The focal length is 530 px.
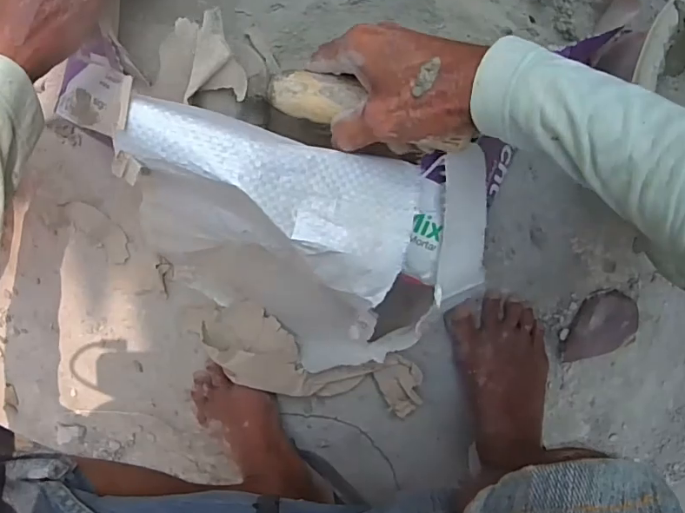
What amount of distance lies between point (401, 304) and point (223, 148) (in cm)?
22.9

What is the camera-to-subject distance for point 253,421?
1.732ft

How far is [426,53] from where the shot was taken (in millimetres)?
272

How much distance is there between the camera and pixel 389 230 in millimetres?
326

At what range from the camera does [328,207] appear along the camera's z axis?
32.3cm

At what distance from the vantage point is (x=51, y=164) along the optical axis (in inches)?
18.32

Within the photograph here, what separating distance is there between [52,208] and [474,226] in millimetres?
397

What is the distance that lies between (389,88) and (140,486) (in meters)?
0.32

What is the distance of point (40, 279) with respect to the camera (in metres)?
0.51

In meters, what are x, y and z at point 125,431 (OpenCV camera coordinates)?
(-0.257, 0.218, 0.587)

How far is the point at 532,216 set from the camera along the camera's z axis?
497mm

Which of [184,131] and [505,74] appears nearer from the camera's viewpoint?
[505,74]

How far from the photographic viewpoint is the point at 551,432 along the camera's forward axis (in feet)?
1.96

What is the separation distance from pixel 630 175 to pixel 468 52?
104mm

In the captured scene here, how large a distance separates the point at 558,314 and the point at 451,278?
0.23 metres

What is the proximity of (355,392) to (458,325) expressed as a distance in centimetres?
13.5

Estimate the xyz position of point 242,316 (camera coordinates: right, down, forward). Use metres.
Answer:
(-0.097, 0.059, 0.513)

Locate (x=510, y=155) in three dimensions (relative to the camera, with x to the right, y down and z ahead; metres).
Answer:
(0.150, -0.087, 0.448)

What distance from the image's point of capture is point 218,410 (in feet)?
1.81
